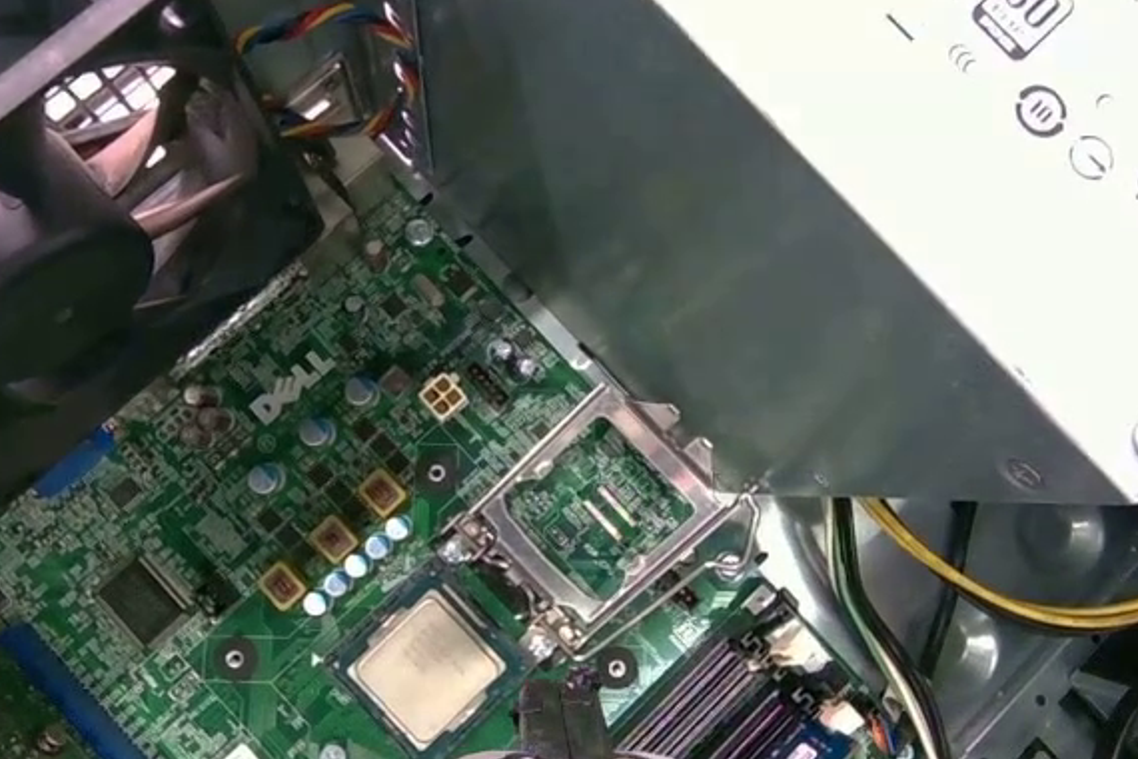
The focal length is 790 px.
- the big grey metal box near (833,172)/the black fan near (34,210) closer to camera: The big grey metal box
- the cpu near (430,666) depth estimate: 0.215 m
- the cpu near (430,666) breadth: 0.033 m
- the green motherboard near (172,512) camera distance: 0.220 m
